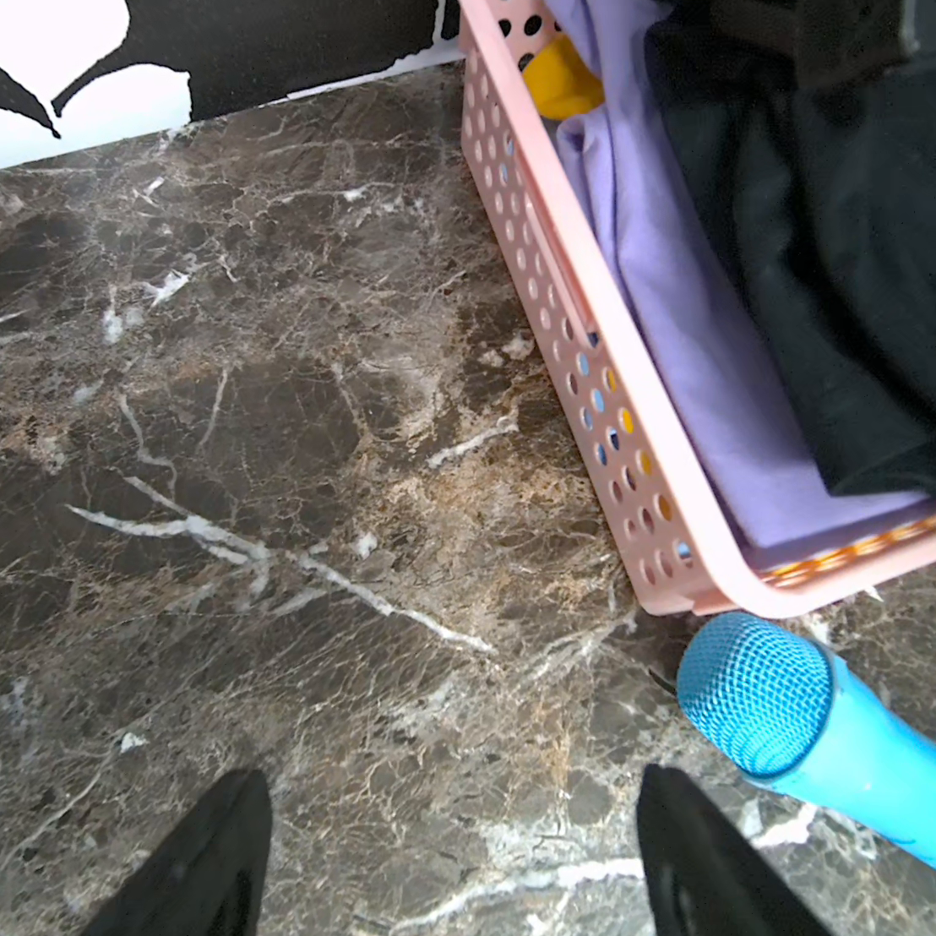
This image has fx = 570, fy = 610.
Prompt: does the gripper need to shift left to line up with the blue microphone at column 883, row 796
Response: no

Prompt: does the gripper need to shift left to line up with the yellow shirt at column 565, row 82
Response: no

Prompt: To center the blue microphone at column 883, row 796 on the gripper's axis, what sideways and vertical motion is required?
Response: 13.3 centimetres to the right; 7.5 centimetres down

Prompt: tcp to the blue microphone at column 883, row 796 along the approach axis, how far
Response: roughly 5.2 centimetres

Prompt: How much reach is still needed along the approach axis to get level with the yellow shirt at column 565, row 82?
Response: roughly 23.6 centimetres

